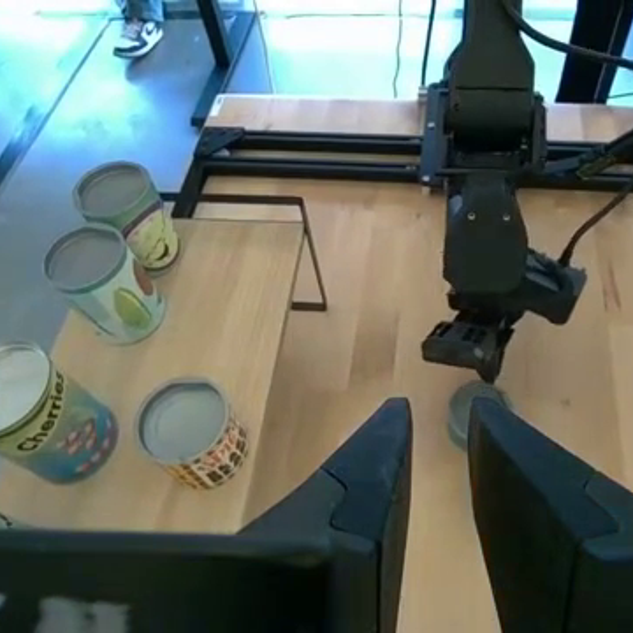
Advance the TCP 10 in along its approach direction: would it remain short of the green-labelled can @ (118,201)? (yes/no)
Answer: Yes.
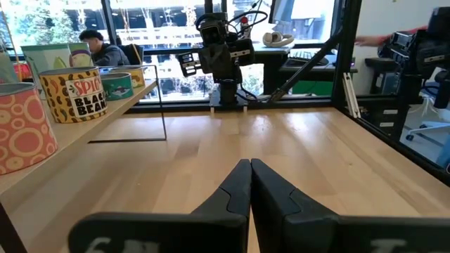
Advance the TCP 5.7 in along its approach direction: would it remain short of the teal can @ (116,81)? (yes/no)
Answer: Yes.
